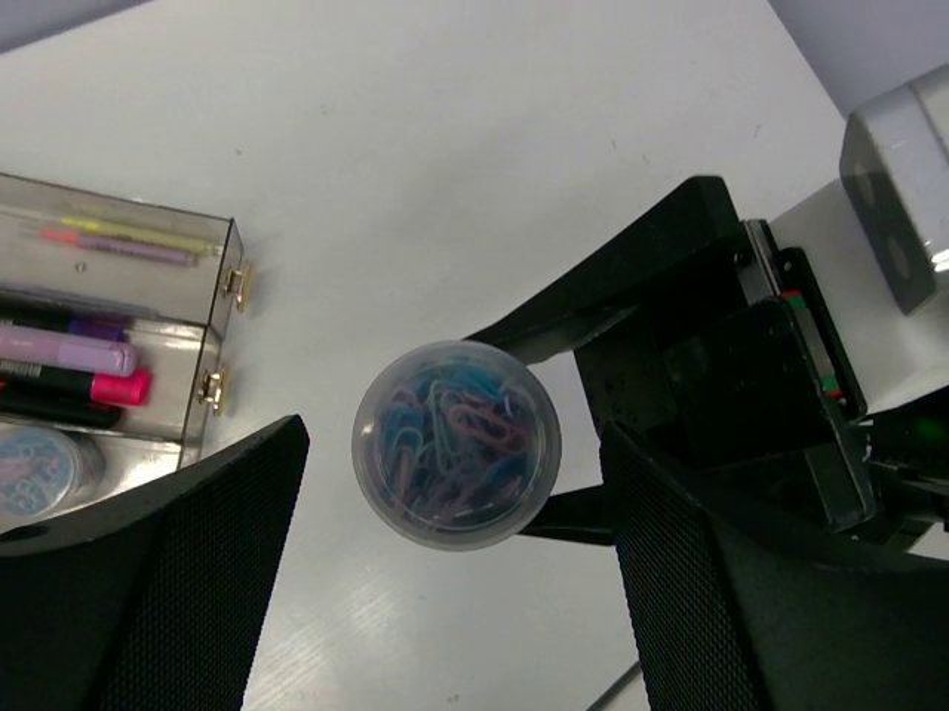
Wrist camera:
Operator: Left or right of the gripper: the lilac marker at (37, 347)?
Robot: left
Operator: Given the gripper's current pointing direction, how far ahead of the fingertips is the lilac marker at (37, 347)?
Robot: approx. 17.0 cm
